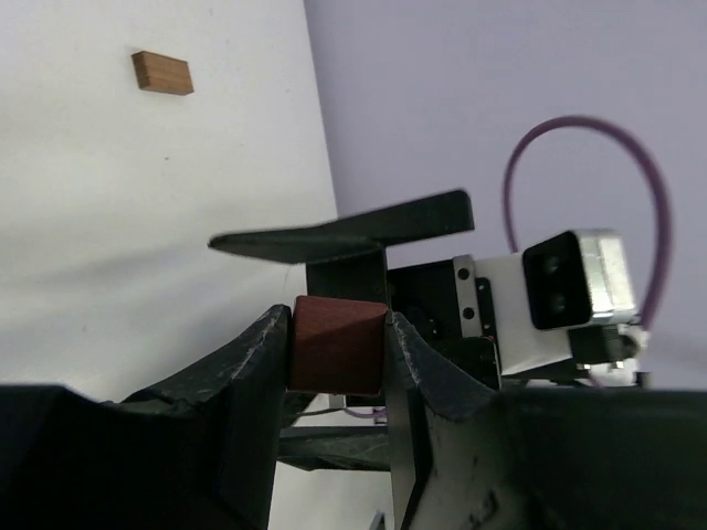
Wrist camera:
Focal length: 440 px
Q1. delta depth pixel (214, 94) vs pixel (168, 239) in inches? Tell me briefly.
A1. 3.2 inches.

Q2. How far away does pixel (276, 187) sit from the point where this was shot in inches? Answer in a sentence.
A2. It's roughly 24.0 inches from the lens.

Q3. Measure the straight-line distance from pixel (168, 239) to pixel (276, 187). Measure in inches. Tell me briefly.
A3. roughly 9.0 inches

